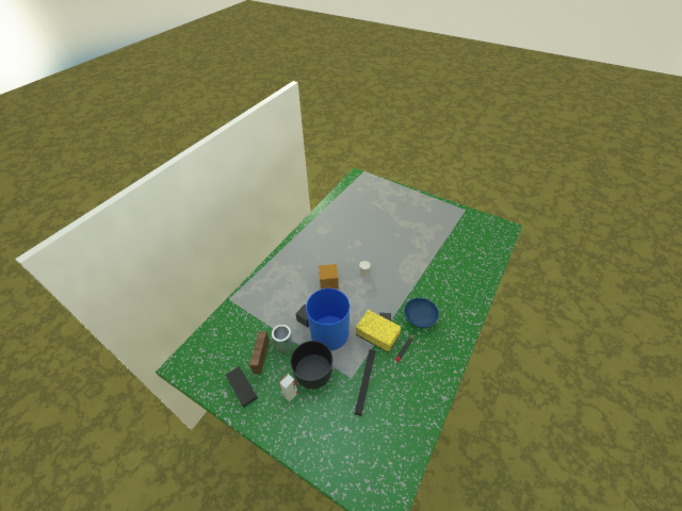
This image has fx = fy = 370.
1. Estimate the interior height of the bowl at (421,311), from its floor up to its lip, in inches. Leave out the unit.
0.8
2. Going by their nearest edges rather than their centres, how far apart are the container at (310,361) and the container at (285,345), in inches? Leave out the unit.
1.1
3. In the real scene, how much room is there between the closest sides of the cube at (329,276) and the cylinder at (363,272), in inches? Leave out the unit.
2.5
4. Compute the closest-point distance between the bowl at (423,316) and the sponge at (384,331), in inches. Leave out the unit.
1.3
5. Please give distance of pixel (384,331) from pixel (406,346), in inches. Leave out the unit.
2.6
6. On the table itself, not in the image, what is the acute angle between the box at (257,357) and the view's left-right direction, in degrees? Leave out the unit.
84
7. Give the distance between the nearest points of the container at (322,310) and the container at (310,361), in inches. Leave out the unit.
0.4
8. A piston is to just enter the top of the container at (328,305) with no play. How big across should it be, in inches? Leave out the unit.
3.8
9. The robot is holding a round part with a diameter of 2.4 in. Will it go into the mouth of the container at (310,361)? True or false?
true
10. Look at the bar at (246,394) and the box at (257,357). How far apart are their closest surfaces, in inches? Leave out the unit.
0.7
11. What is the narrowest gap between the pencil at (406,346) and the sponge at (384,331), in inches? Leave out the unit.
0.8
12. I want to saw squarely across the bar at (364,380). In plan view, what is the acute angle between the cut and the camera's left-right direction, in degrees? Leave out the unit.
16
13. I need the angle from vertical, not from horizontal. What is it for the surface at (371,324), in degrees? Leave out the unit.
90
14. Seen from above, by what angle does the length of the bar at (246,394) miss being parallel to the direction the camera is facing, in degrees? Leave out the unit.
35
